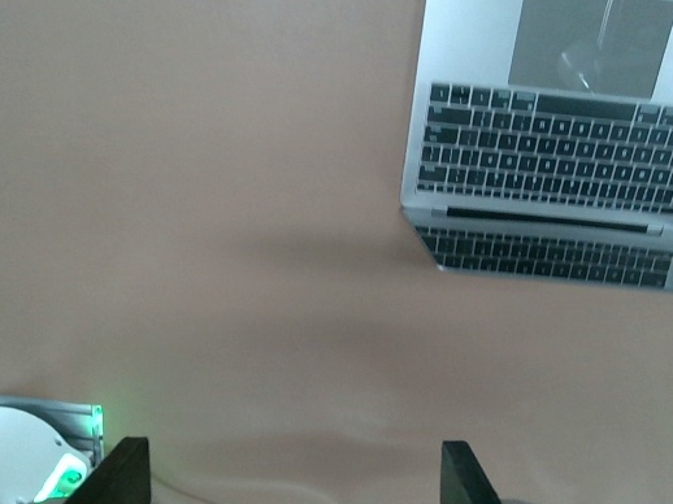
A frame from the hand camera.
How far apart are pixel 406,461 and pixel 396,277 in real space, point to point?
roughly 24 centimetres

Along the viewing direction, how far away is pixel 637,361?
roughly 56 centimetres

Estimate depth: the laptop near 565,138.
roughly 48 centimetres

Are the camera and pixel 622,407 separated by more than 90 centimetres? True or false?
false

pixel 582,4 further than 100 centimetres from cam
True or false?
false

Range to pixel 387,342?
roughly 55 centimetres

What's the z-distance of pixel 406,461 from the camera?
roughly 60 centimetres

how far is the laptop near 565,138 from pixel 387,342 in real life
roughly 27 centimetres

